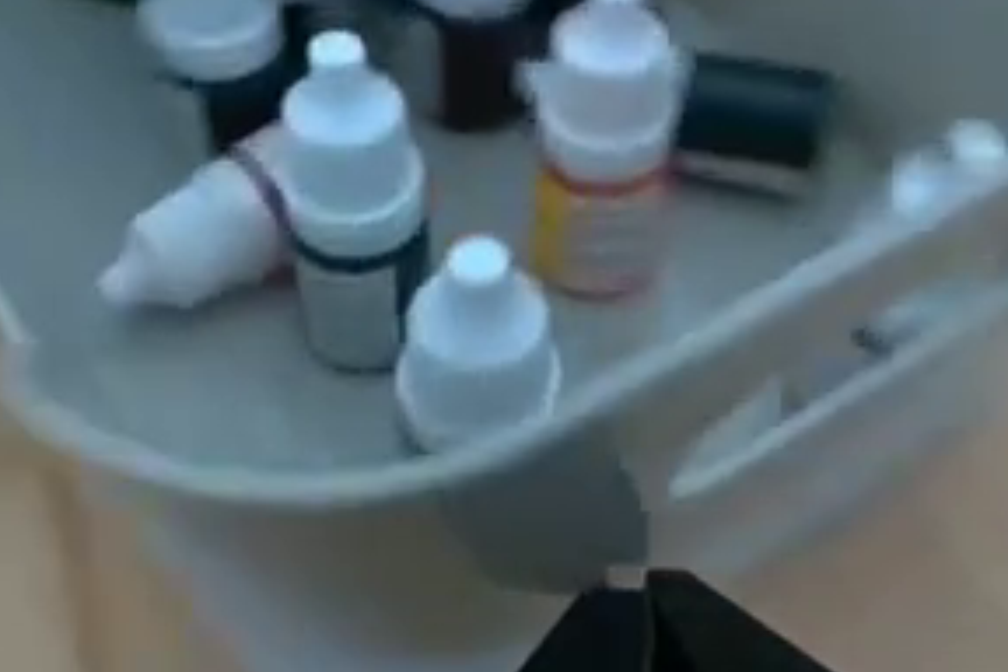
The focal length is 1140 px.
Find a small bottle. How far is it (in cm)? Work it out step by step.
Location: (355, 173)
Opposite edges: (288, 201), (421, 201)
Size in pixels = 421 - 288 = 133 px
Real size ≈ 1.7 cm
Depth = focal length · real size / size in pixels = 1140 · 1.7 / 133 = 14.6 cm
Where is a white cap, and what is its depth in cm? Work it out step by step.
Location: (477, 372)
Opposite edges: (400, 362), (546, 314)
Size in pixels = √((546 - 400)² + (362 - 314)²) = 154 px
Real size ≈ 1.6 cm
Depth = focal length · real size / size in pixels = 1140 · 1.6 / 154 = 11.8 cm
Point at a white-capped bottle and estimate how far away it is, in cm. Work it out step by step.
Location: (204, 239)
Opposite edges: (178, 191), (238, 285)
Size in pixels = √((238 - 178)² + (285 - 191)²) = 112 px
Real size ≈ 1.5 cm
Depth = focal length · real size / size in pixels = 1140 · 1.5 / 112 = 15.3 cm
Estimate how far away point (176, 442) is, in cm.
15.6
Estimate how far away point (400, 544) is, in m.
0.093
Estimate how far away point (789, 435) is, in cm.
11.4
